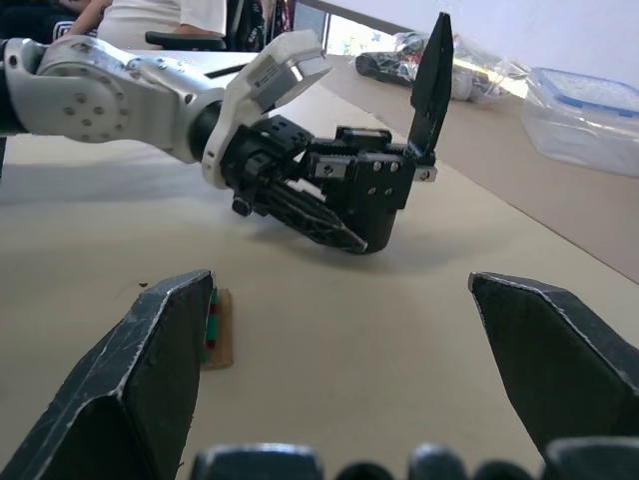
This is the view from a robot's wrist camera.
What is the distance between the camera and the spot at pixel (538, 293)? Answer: 3.0 inches.
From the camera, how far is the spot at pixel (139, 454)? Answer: 2.4 inches.
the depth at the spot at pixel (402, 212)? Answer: 12.6 inches.
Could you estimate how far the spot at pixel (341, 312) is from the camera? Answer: 8.5 inches.
